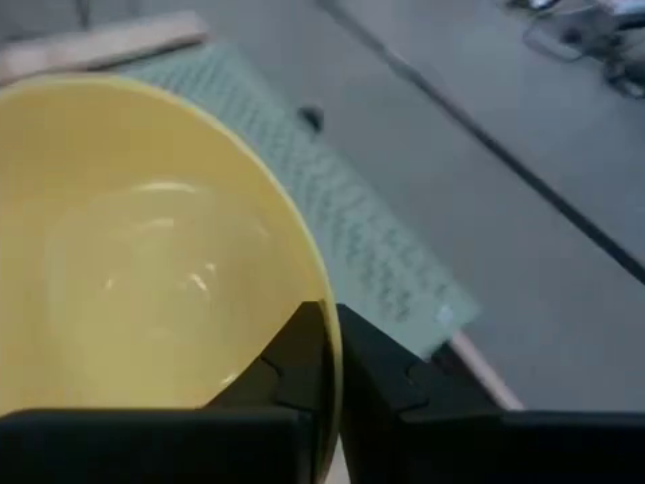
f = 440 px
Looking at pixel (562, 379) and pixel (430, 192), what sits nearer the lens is pixel (562, 379).
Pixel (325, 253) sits 0.3 metres from the camera.
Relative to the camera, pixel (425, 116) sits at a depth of 2.1 metres.
